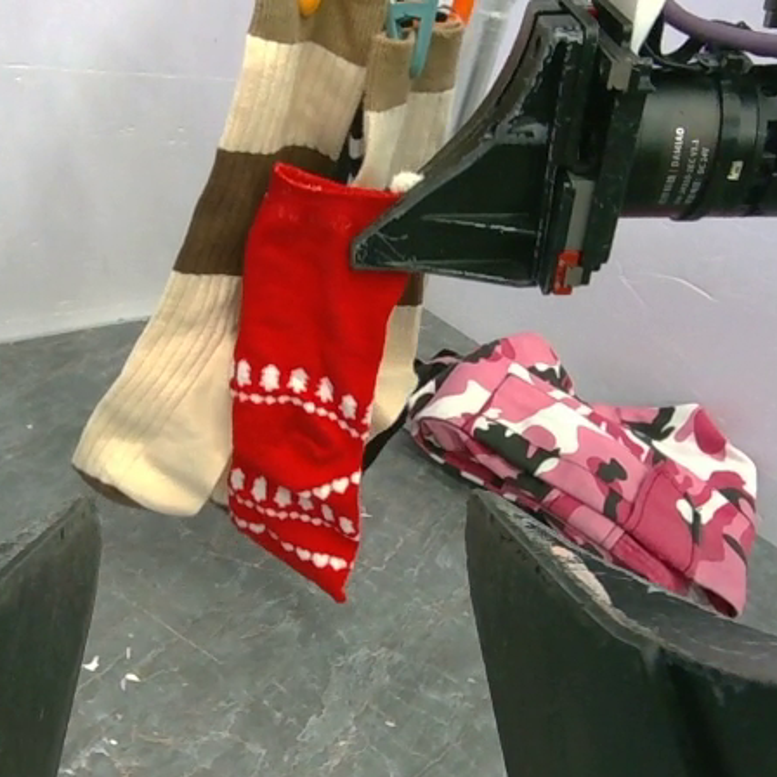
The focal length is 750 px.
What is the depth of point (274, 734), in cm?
43.6
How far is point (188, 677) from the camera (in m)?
0.45
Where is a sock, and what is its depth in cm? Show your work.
Location: (318, 304)
Endpoints: (234, 369), (372, 394)
Size in pixels = √((372 - 234)² + (394 - 369)²) = 140 px
True size ≈ 6.9 cm
Depth = focal length · true size / size in pixels = 750 · 6.9 / 140 = 37.0 cm
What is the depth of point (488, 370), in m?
0.70
